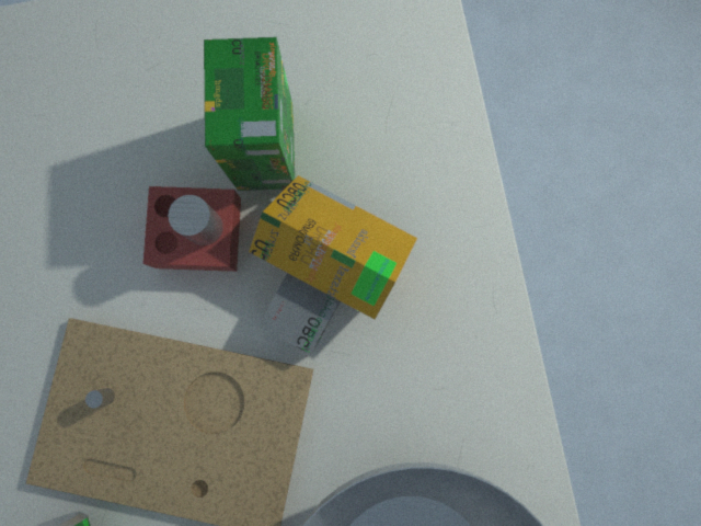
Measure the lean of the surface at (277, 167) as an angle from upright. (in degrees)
Approximately 0 degrees

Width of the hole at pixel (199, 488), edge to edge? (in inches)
Approximately 0.6 in

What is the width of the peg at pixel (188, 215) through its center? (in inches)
Approximately 1.2 in

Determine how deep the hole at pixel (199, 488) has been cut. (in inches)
Approximately 0.3 in

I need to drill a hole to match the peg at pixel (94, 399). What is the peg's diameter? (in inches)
Approximately 0.5 in

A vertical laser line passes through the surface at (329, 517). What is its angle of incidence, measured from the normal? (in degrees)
Approximately 56 degrees

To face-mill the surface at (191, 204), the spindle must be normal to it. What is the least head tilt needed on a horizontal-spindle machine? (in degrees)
Approximately 90 degrees

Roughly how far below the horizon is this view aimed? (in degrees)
Approximately 83 degrees

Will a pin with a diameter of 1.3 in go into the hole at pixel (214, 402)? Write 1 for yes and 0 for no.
1

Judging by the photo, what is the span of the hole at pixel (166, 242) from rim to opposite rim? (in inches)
Approximately 0.7 in

